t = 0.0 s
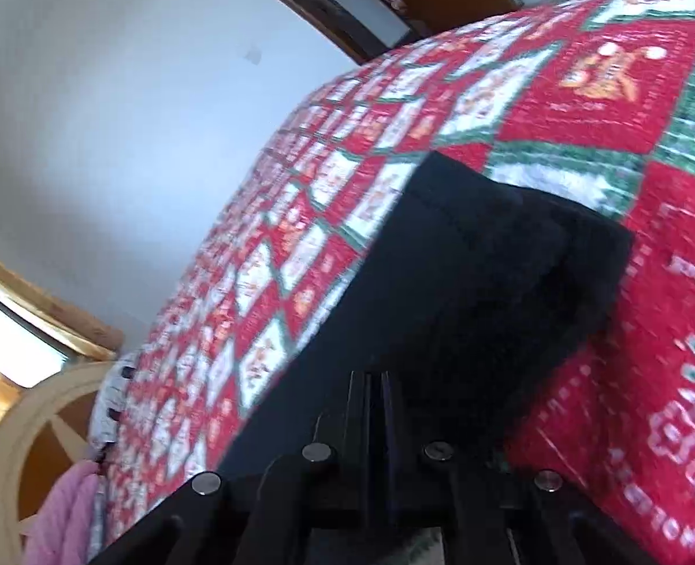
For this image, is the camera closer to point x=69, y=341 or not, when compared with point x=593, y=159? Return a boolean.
False
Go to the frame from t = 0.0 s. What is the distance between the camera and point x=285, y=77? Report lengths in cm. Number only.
211.0
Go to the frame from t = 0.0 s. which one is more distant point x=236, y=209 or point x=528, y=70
point x=236, y=209
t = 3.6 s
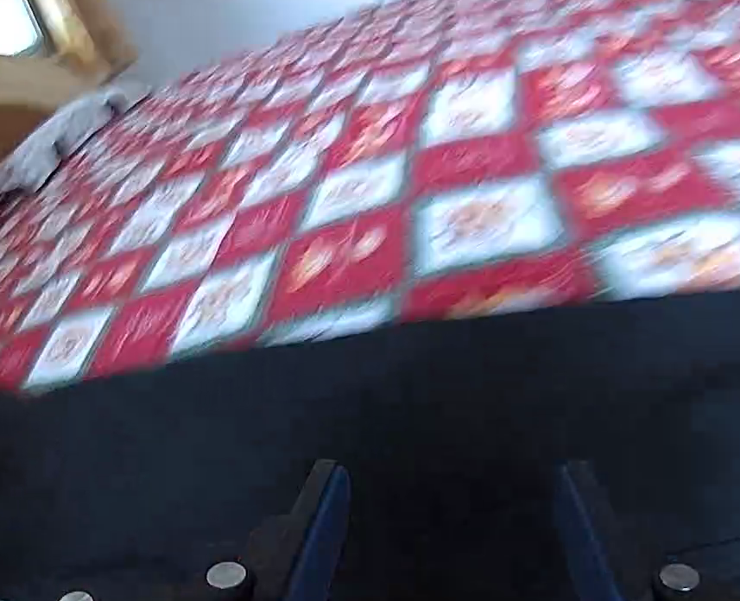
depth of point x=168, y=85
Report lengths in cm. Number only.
146.9
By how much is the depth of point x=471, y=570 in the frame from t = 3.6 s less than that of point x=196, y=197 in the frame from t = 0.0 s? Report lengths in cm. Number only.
208.6
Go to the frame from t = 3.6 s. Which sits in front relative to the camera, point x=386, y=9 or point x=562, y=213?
point x=562, y=213
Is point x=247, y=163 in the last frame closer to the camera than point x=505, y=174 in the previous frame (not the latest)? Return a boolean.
False
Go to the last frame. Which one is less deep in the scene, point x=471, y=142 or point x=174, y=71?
point x=471, y=142
